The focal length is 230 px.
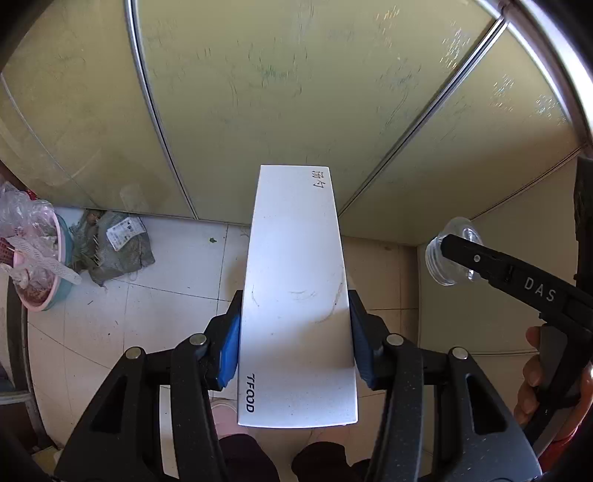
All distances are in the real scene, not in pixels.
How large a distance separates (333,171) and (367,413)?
704mm

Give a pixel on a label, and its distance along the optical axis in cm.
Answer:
(118, 244), 48.2 cm

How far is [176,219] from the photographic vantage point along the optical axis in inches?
23.38

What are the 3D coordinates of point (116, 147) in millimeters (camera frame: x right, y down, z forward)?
(-307, -155, 273)

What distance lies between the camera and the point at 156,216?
58.3cm

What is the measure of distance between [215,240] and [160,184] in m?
0.237

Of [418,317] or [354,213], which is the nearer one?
[354,213]

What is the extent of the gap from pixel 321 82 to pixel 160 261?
58.3cm

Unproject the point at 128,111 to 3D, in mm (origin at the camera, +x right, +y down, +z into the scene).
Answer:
(-229, -174, 208)

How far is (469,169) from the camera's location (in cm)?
28.8

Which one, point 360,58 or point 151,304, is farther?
point 151,304

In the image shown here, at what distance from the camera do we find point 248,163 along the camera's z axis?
0.342 m

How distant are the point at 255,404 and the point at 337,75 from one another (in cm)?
26.5

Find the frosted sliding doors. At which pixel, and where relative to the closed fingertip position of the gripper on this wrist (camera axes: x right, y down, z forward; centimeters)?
(259, 92), offset (-4.2, -19.7, 8.2)

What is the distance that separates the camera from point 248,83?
20.0 cm

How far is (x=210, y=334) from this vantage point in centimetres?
7.7

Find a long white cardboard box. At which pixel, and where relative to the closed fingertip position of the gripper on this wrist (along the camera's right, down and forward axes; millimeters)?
(296, 292), offset (0, -11, -31)

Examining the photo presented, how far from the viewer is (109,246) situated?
46.5 centimetres

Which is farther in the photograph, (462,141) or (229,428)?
(229,428)

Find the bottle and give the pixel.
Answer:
(436,264)

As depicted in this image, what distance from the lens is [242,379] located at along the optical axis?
0.259 feet
